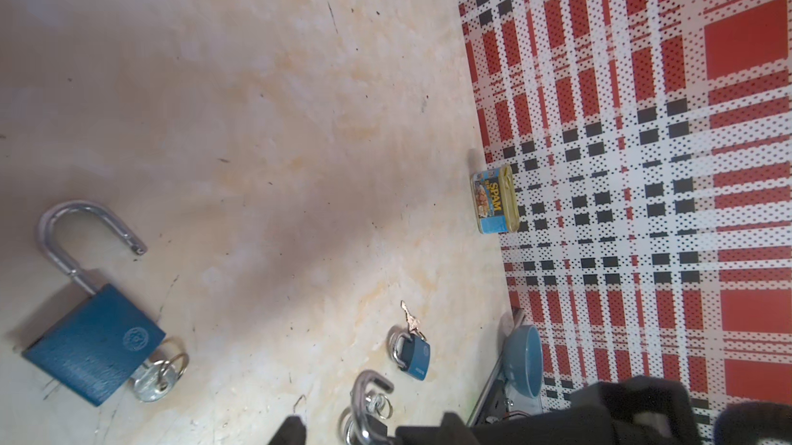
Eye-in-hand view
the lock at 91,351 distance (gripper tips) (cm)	12.6
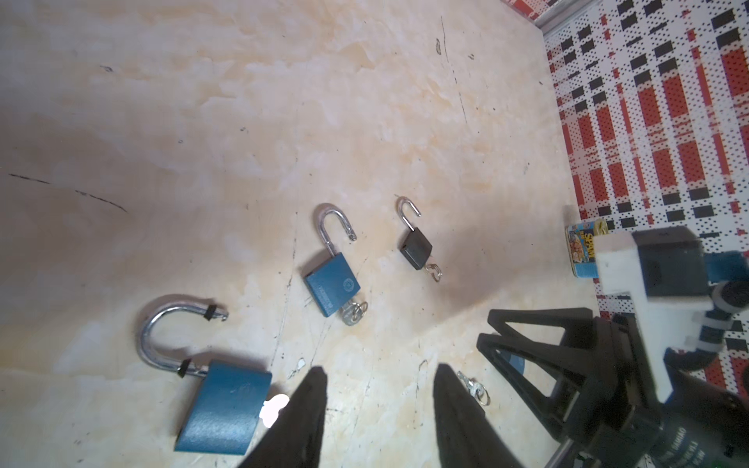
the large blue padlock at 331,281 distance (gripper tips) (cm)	12.2
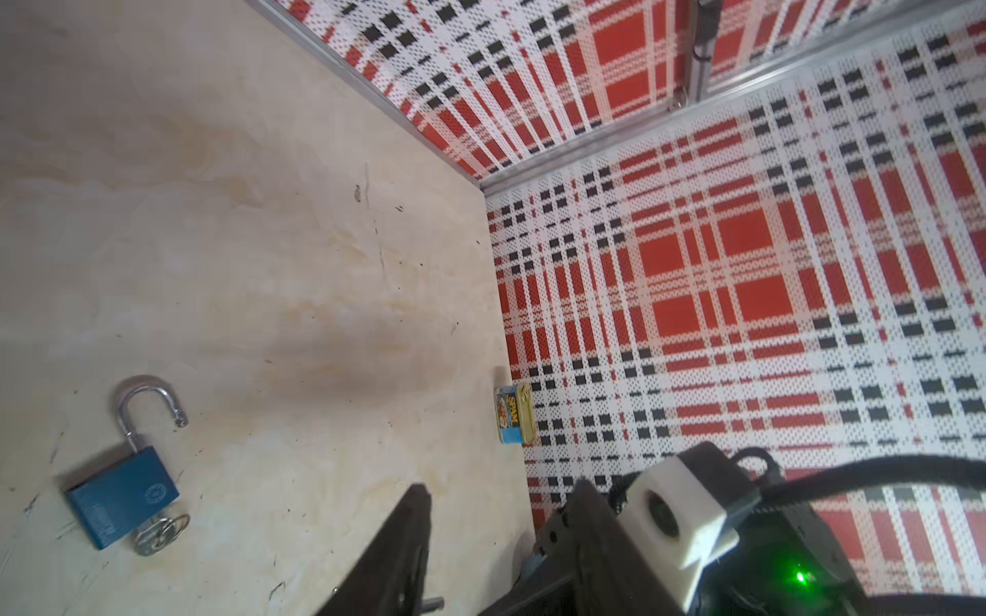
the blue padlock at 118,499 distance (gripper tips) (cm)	24.4
